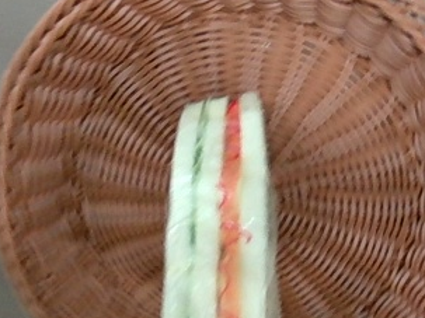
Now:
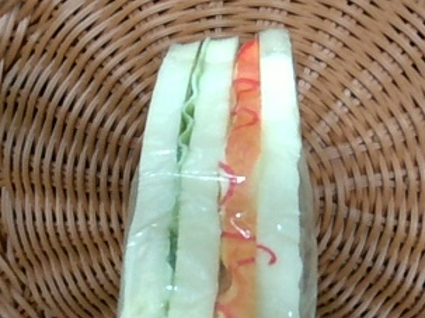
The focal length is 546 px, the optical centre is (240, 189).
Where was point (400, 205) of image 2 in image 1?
[343, 196]
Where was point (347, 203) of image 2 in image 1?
[307, 197]
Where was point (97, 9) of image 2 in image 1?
[137, 80]
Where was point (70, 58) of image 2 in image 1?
[122, 112]
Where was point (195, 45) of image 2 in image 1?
[201, 103]
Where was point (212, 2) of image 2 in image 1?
[211, 69]
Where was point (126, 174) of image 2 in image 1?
[163, 184]
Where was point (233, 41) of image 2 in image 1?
[225, 100]
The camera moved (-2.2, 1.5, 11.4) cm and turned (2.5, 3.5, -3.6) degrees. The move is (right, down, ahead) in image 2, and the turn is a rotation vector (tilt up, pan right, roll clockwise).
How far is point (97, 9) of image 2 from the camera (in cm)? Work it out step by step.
Same point in image 1: (137, 80)
Lens distortion: small
With the camera's turn undone = (137, 80) rotated by (-2.5, -3.5, 3.6) degrees = (109, 96)
Disparity in y = 96 − 9 = 87 px
Pixels from centre = 96 − 189 = -93 px
Depth = (focal length × move down − pixels from centre × move ahead) ÷ disparity = (546 × 1.5 − (-93) × 11.4) ÷ 87 = (819 − (-1060.2)) ÷ 87 = 1879.2 ÷ 87 = 21.6 cm
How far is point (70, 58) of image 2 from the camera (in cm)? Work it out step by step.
Same point in image 1: (122, 112)
Lens distortion: small
With the camera's turn undone = (122, 112) rotated by (-2.5, -3.5, 3.6) degrees = (92, 127)
Disparity in y = 127 − 58 = 69 px
Pixels from centre = 127 − 189 = -62 px
Depth = (focal length × move down − pixels from centre × move ahead) ÷ disparity = (546 × 1.5 − (-62) × 11.4) ÷ 69 = (819 − (-706.8)) ÷ 69 = 1525.8 ÷ 69 = 22.1 cm
